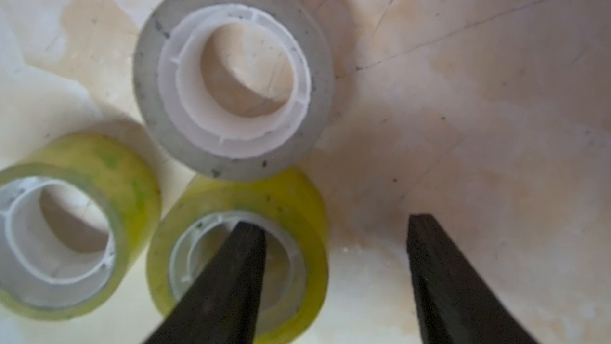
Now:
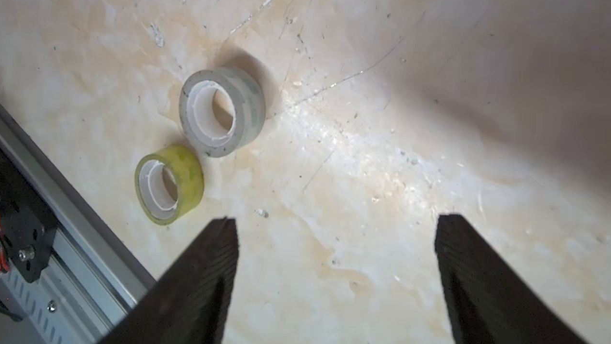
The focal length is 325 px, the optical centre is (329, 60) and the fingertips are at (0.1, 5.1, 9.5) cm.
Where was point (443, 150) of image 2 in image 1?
out of view
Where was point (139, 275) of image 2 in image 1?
out of view
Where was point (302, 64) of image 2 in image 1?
out of view
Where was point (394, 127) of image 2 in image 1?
[582, 92]
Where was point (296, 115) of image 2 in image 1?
[404, 72]
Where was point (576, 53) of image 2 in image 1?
out of view
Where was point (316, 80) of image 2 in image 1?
[457, 7]
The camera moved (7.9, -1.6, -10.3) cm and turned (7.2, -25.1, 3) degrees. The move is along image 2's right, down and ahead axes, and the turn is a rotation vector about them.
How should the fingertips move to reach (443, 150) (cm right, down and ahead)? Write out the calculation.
In image 1: out of view, so can't triangulate
Depth ≈ 14.9 cm
Right of the camera ≈ 5.2 cm
Down from the camera ≈ 3.9 cm
Offset = (right, down, depth) - fingertips = (5.2, 3.9, 14.9) - (0.1, 5.1, 9.5) = (5.1, -1.2, 5.4) cm
Between the fingers? no
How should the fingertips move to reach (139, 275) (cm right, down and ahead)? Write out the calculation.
In image 1: out of view, so can't triangulate
Depth ≈ 24.9 cm
Right of the camera ≈ -14.6 cm
Down from the camera ≈ 15.4 cm
Offset = (right, down, depth) - fingertips = (-14.6, 15.4, 24.9) - (0.1, 5.1, 9.5) = (-14.7, 10.3, 15.4) cm
Between the fingers? no
